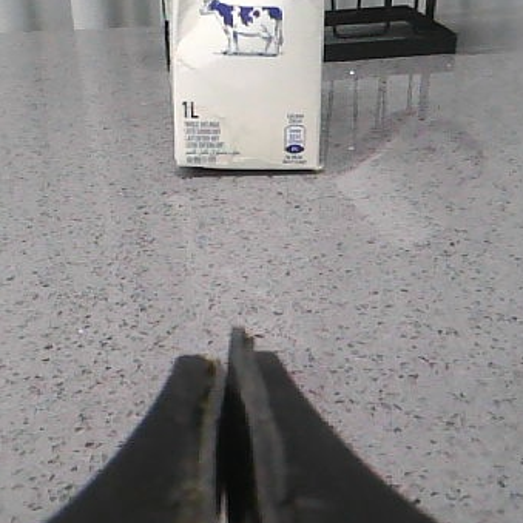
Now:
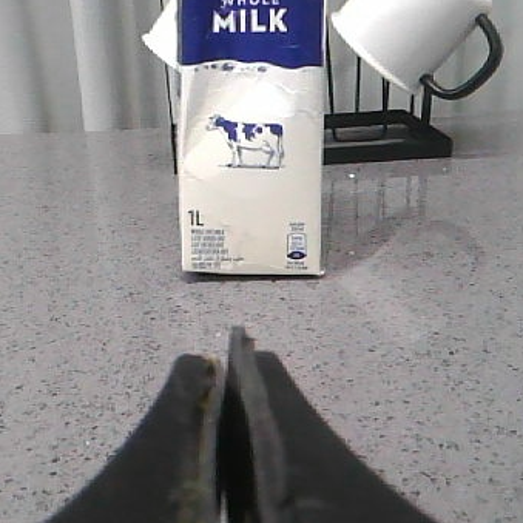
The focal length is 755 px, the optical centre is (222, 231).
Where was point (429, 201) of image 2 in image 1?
[432, 97]
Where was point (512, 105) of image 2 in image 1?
[521, 2]
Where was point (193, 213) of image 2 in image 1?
[187, 105]
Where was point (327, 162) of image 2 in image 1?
[327, 59]
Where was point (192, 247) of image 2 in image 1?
[186, 141]
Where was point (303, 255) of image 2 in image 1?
[301, 148]
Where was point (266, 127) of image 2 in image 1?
[263, 10]
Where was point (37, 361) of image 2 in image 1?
[28, 254]
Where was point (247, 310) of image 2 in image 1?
[243, 205]
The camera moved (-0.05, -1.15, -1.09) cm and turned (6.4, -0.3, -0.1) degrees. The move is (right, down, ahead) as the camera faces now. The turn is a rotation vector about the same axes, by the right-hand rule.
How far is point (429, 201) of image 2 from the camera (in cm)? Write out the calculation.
Same point in image 1: (432, 97)
Lens distortion: small
Corrected for the turn = (432, 97) rotated by (-6.4, 0.3, 0.1) degrees = (434, 183)
Shift in y = 183 - 201 = -18 px
Pixels from centre = 183 - 231 = -48 px
Depth = (focal length × move down - pixels from centre × move ahead) / shift = (755 × (-1.15) - (-48) × (-1.09)) / (-18) = (-868.25 - 52.32) / (-18) = -920.57 / (-18) = 51.1 cm
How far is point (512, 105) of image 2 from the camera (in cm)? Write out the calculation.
Same point in image 1: (521, 2)
Lens distortion: small
Corrected for the turn = (521, 2) rotated by (-6.4, 0.3, 0.1) degrees = (518, 92)
Shift in y = 92 - 105 = -13 px
Pixels from centre = 92 - 231 = -139 px
Depth = (focal length × move down - pixels from centre × move ahead) / shift = (755 × (-1.15) - (-139) × (-1.09)) / (-13) = (-868.25 - 151.51) / (-13) = -1019.76 / (-13) = 78.4 cm
